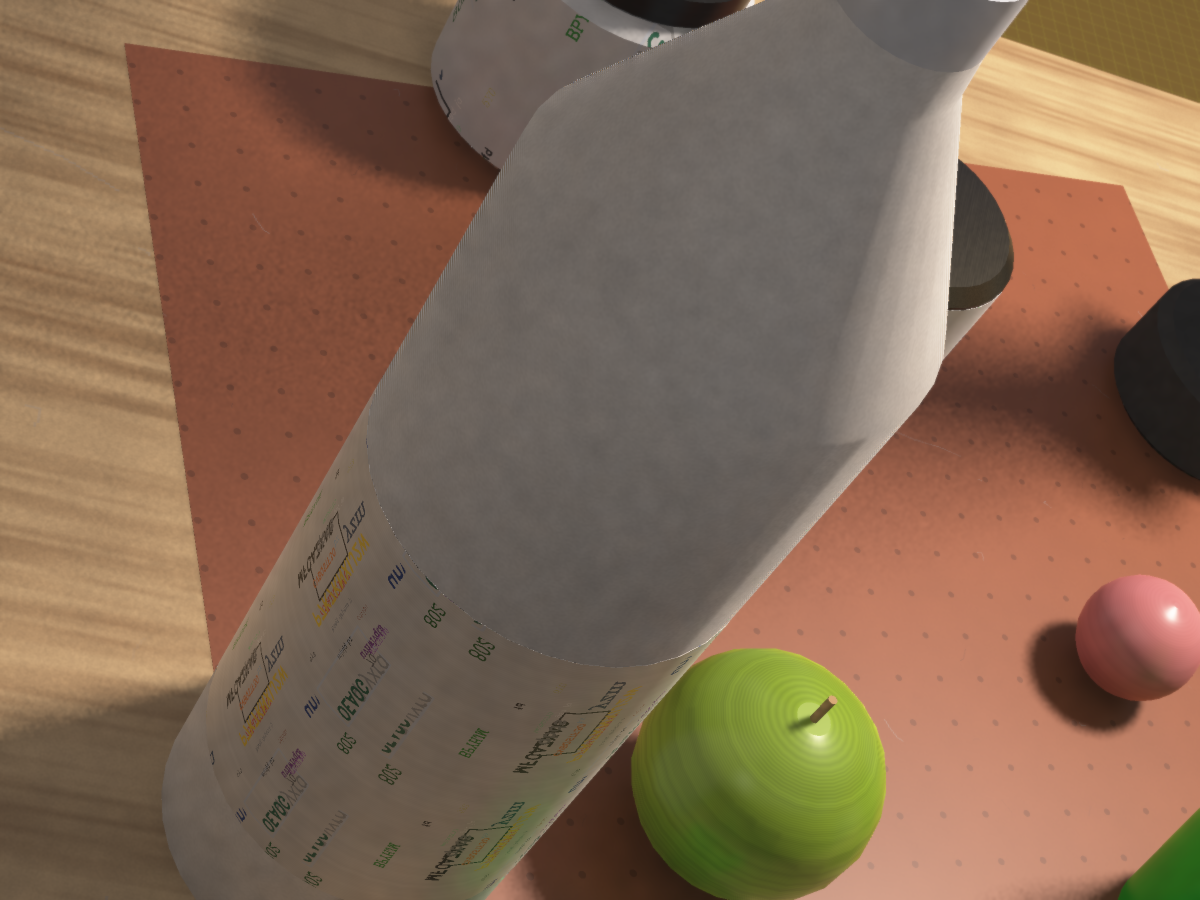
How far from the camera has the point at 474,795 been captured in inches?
18.89

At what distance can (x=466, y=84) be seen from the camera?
0.73 metres

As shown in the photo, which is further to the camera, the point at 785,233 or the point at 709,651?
the point at 709,651

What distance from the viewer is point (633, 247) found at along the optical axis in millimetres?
376

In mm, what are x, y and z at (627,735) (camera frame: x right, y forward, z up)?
(6, 490, -62)

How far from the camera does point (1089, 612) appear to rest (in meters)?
0.71

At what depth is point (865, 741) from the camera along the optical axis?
58.6 cm

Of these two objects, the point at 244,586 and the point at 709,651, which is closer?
the point at 244,586

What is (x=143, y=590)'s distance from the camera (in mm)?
593

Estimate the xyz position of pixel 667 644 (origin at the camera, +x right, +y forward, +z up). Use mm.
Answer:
(13, 441, -38)

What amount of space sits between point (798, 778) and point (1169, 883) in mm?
139

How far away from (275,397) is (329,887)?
179 mm

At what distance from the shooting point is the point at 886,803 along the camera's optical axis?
25.82 inches

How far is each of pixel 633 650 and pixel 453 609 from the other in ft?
0.12

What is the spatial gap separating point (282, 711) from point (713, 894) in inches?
6.15

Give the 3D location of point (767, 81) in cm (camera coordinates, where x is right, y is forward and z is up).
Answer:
(2.7, 36.6, 6.0)

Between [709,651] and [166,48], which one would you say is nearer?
[709,651]

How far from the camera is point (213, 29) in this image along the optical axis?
0.73m

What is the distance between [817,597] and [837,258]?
0.33 m

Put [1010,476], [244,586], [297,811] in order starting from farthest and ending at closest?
[1010,476] → [244,586] → [297,811]

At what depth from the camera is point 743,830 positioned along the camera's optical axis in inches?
22.43

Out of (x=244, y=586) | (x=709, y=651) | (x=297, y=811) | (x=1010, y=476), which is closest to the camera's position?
(x=297, y=811)

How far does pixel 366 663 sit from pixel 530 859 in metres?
0.15
